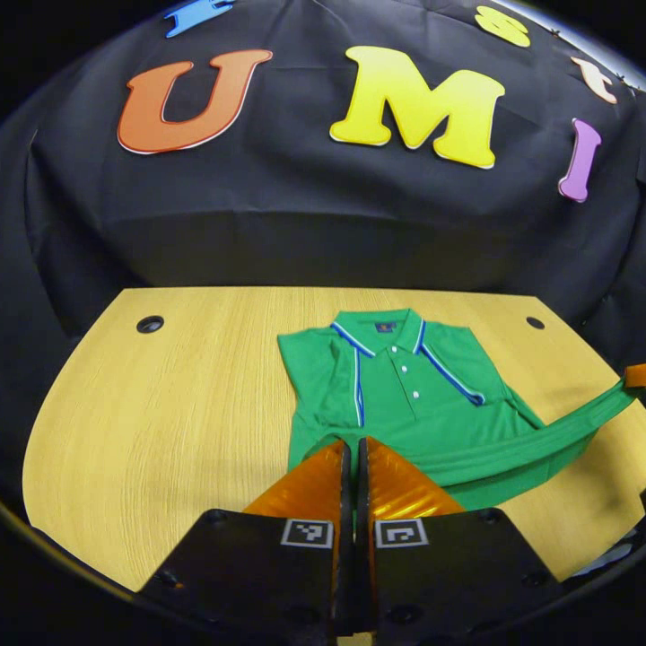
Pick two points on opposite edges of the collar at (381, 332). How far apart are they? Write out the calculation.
Physical span ≈ 14.4 cm
Opposite edges: (340, 334), (424, 331)
Apparent span = √((424 - 340)² + (334 - 331)²) = 84 px
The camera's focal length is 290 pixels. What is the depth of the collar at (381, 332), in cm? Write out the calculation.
Depth = focal length · physical span / apparent span = 290 · 14.4 / 84 = 49.7 cm
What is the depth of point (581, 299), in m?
0.77
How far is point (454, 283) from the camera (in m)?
0.65
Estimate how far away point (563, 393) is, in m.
0.39
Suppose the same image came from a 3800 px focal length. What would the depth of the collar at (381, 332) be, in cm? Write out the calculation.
Depth = focal length · physical span / apparent span = 3800 · 14.4 / 84 = 651.4 cm
